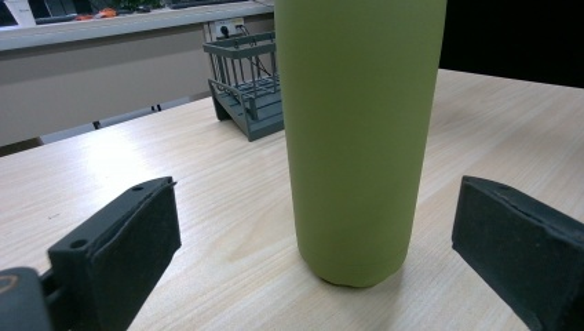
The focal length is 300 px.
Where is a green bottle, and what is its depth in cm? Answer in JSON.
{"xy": [360, 46], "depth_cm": 10.4}
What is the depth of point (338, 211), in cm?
14.4
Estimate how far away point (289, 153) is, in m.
0.150
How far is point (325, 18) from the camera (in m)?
0.102
